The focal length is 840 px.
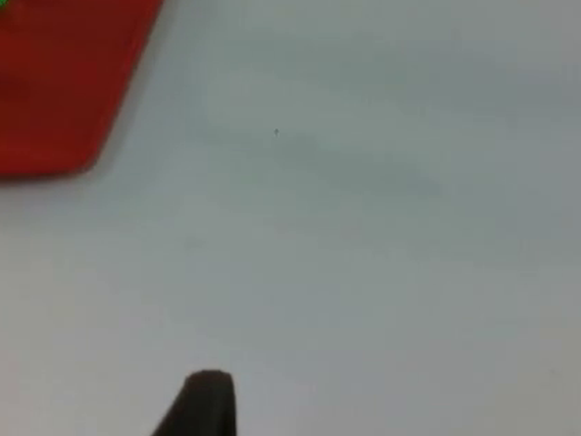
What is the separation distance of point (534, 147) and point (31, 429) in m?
0.371

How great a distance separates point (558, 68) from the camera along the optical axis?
64.6cm

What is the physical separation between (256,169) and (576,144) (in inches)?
8.72

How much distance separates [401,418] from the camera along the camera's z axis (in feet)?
1.449

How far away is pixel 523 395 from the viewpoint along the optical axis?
1.485ft

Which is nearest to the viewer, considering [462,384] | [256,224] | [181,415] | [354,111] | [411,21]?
[181,415]

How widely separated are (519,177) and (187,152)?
224 millimetres

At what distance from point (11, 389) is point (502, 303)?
0.909 feet

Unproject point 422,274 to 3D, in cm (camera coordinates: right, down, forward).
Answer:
(7.9, 3.4, 50.7)

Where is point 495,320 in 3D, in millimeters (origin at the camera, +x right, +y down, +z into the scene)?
(117, 58, 485)

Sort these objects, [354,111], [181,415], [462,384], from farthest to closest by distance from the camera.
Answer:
[354,111] → [462,384] → [181,415]

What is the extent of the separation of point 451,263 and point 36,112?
1.013ft

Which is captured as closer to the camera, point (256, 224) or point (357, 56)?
point (256, 224)

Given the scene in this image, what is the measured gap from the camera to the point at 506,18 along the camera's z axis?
27.21 inches

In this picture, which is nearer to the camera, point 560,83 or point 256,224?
point 256,224

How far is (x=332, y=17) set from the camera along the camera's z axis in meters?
0.689

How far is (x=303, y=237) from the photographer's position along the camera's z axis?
525mm

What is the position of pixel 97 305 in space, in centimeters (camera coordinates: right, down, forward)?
(-11.2, 5.0, 48.7)

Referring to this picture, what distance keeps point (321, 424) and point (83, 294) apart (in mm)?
159

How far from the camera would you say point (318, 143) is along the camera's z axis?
1.918 ft

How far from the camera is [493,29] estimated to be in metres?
0.680

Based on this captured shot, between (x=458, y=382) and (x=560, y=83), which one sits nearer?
(x=458, y=382)

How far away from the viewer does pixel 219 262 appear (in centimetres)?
51.0
